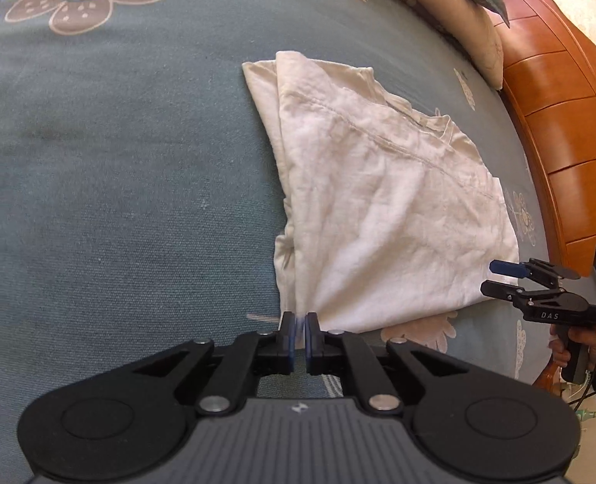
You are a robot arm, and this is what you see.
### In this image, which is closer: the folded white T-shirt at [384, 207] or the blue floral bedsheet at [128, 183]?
the blue floral bedsheet

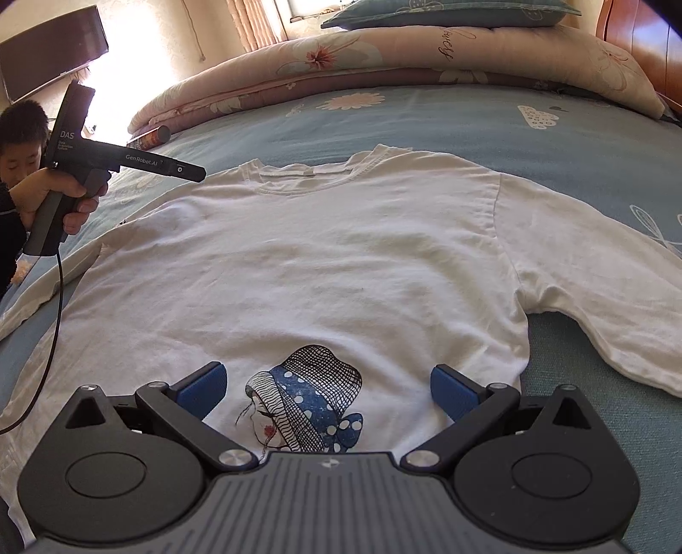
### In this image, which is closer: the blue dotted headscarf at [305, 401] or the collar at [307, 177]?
the blue dotted headscarf

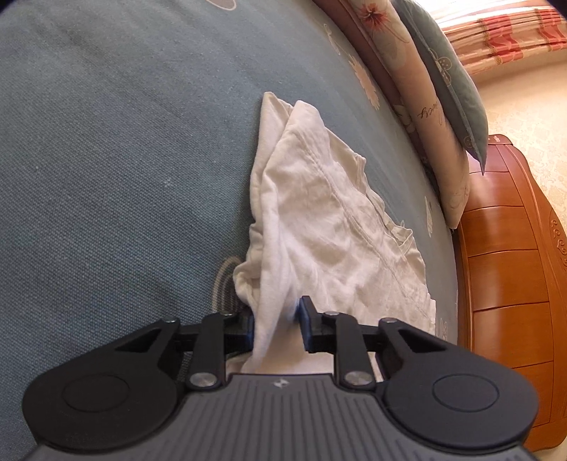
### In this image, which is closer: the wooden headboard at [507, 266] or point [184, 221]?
point [184, 221]

